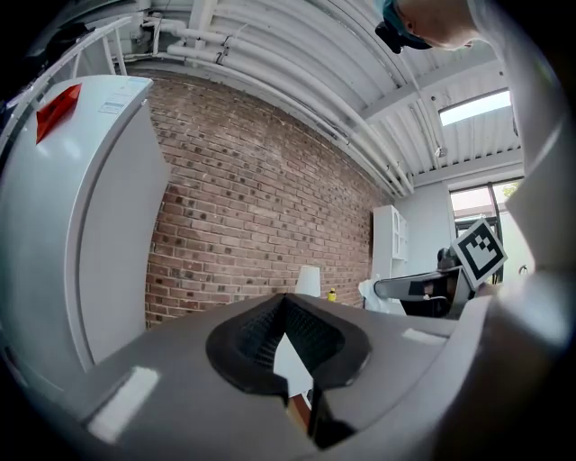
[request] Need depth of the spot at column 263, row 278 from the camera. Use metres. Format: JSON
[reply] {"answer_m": 0.890}
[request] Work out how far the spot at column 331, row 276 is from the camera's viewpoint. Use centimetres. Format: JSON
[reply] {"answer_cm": 124.0}
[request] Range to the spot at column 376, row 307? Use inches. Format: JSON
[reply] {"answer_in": 6.1}
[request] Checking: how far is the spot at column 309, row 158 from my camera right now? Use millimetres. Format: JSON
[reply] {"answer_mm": 1253}
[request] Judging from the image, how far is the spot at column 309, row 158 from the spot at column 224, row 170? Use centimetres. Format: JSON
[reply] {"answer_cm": 83.5}
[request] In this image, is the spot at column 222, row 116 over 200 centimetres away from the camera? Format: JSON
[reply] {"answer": false}
